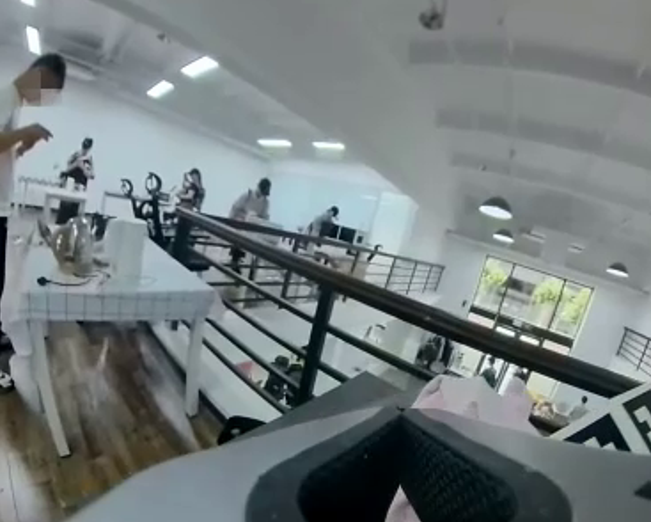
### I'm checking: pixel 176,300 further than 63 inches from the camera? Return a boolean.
false

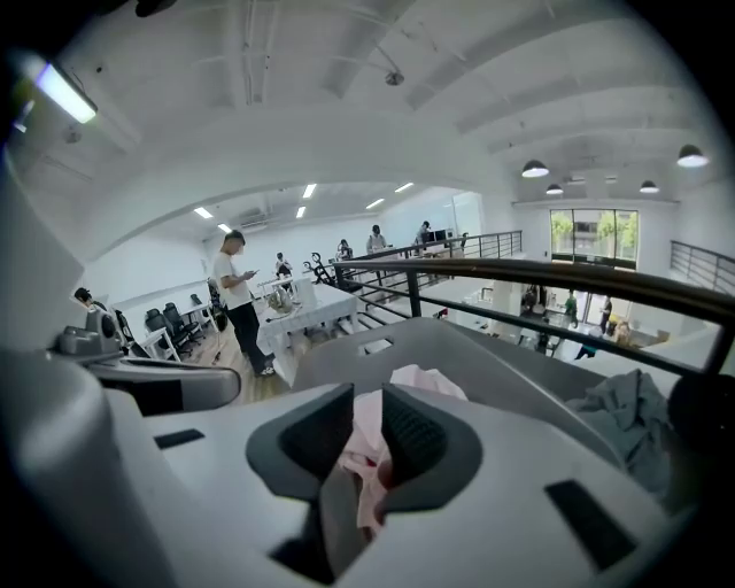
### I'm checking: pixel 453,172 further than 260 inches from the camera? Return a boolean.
false

